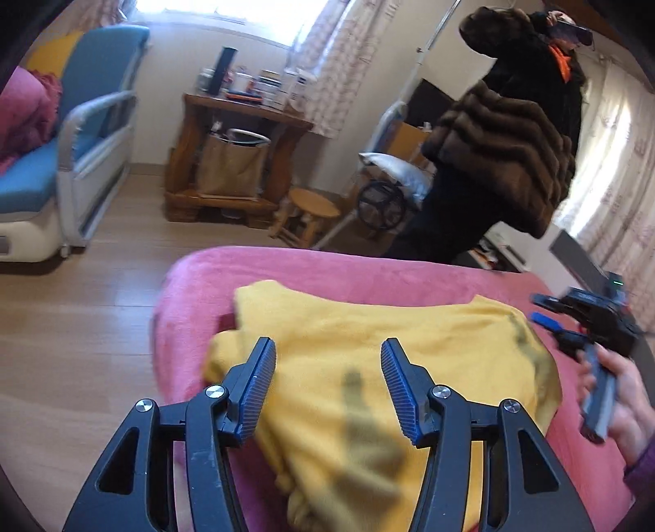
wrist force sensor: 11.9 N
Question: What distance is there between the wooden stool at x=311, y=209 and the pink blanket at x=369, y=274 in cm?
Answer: 77.2 centimeters

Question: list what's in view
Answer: Gripper jaws, a yellow cloth, a pink cover, a blue chair, a wooden stand with a bag and small items, a stool, patterned curtains, a person standing, and a hand holding another gripper device.

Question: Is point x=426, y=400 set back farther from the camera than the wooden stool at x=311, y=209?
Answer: No

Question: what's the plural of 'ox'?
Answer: oxen

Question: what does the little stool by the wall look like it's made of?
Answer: It looks like it's made of wood.

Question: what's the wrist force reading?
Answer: 11.9 N

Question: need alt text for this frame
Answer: Gripper jaws over a yellow cloth on a pink-covered surface, with a person in dark clothes and brown fur standing in the room behind.

